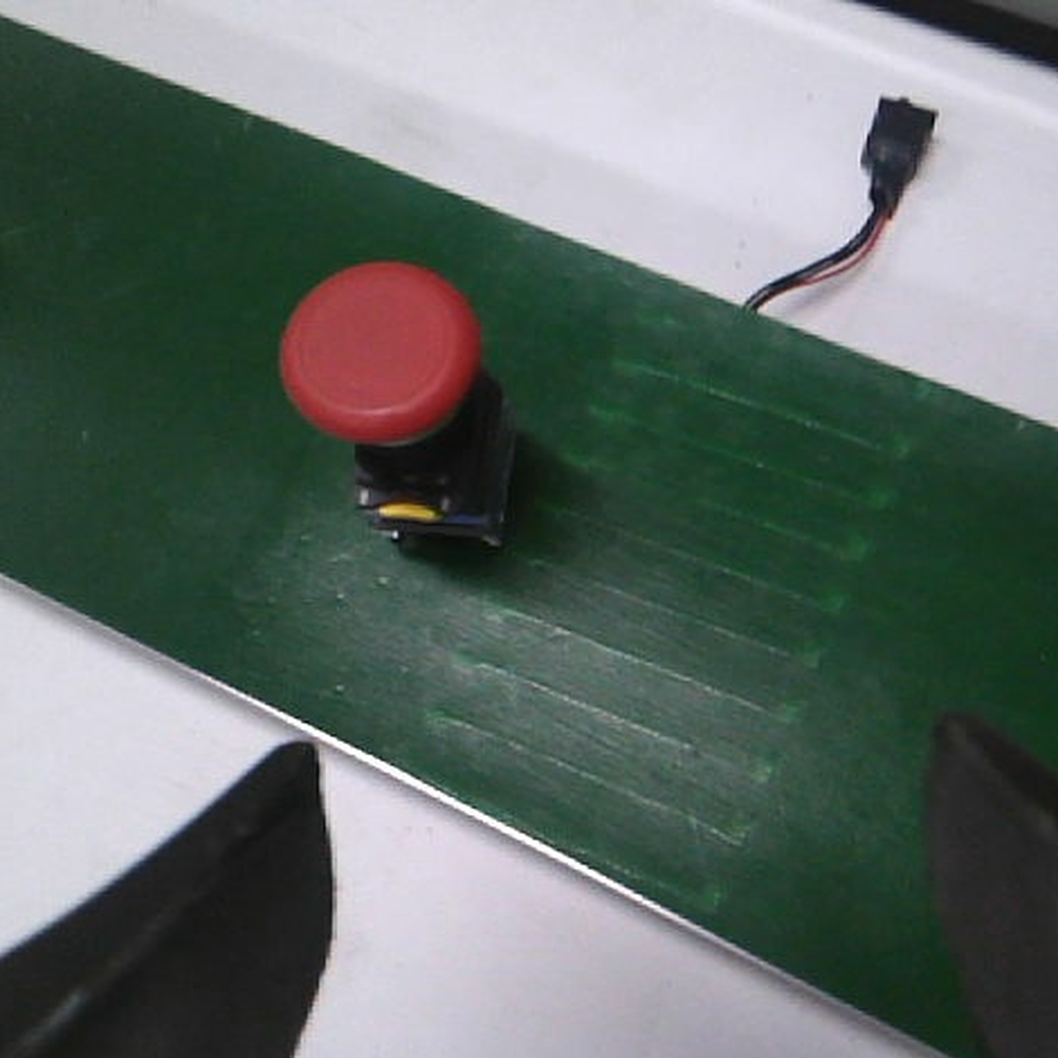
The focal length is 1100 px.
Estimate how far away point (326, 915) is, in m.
0.112
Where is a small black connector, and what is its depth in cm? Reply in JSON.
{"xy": [901, 129], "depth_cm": 37.6}
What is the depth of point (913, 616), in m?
0.263
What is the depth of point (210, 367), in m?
0.293
